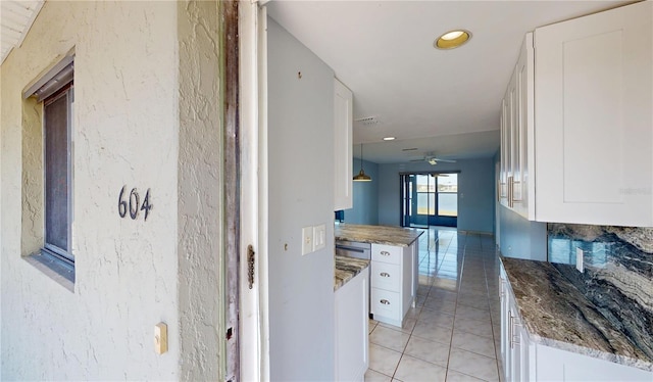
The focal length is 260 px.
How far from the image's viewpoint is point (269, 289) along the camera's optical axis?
1.04 meters

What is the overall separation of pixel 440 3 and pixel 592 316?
1.45 m

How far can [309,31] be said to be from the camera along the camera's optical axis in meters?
1.13

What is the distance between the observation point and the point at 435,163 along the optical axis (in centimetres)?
751

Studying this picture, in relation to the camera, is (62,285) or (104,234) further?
(62,285)

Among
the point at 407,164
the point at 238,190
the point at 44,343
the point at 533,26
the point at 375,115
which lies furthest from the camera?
the point at 407,164

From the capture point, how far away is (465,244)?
6566 millimetres

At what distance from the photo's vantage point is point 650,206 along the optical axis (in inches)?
35.9

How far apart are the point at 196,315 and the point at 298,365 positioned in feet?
2.38

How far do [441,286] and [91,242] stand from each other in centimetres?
401

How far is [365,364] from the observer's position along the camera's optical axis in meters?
1.96

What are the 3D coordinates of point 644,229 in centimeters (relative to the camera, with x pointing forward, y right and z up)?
(104, 128, -15)

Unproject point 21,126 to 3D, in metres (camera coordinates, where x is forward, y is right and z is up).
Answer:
(1.60, -1.88, 0.40)

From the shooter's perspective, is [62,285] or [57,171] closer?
[62,285]

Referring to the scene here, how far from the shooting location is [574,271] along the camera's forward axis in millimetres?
1548

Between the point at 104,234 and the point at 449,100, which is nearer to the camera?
the point at 104,234

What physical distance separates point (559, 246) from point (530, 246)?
2.91 ft

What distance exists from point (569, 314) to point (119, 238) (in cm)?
182

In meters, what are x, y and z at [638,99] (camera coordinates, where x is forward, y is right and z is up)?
(0.93, 1.12, 0.33)

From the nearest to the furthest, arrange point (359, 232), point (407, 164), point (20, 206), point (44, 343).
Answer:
point (44, 343)
point (20, 206)
point (359, 232)
point (407, 164)

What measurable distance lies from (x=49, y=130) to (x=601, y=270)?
3.18 meters

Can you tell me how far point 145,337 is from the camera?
0.76 meters

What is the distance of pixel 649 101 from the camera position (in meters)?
0.92
